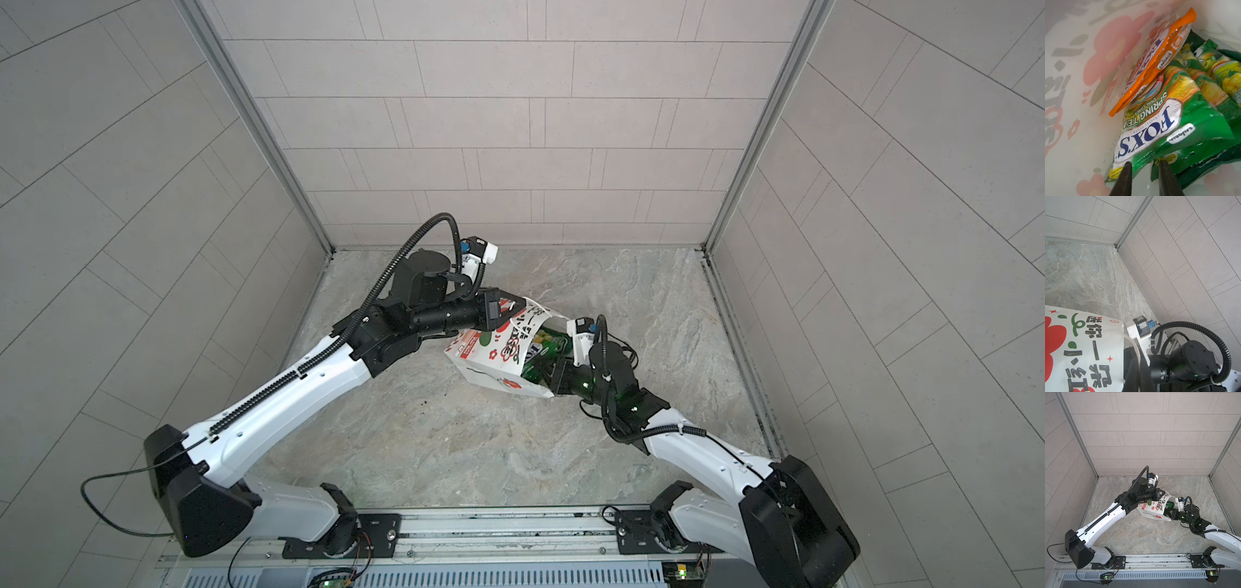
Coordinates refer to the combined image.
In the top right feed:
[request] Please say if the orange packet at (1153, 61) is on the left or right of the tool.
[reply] Right.
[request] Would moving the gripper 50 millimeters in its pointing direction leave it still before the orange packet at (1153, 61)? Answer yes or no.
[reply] Yes.
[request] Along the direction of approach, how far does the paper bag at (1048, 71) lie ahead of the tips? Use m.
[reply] 0.024 meters.
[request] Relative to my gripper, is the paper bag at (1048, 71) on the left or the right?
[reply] Left.
